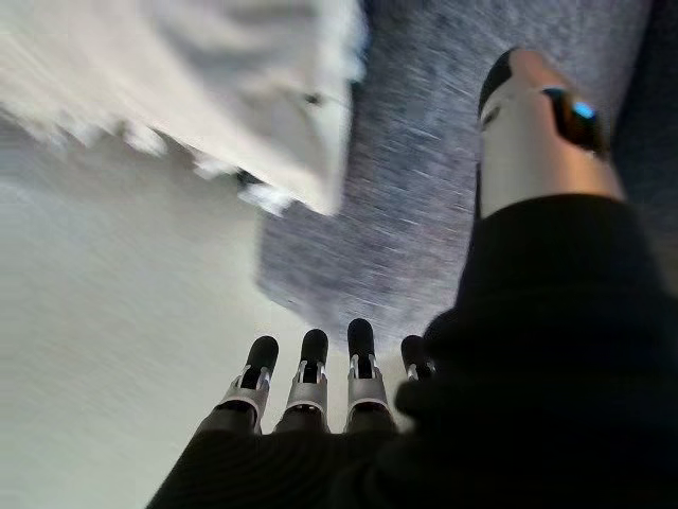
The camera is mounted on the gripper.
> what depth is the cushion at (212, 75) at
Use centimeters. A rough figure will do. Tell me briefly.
Close to 13 cm.
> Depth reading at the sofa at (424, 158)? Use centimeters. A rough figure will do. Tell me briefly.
I'd say 18 cm.
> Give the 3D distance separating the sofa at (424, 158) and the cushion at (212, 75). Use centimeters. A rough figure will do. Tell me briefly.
I get 11 cm.
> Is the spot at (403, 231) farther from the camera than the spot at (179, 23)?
Yep
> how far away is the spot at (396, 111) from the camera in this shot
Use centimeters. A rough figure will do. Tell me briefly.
Its depth is about 18 cm.
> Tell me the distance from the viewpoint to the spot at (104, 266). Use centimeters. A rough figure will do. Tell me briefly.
44 cm.
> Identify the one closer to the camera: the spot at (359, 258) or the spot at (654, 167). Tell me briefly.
The spot at (359, 258) is closer.
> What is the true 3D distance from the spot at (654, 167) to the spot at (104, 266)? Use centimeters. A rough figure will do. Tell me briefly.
Around 86 cm.
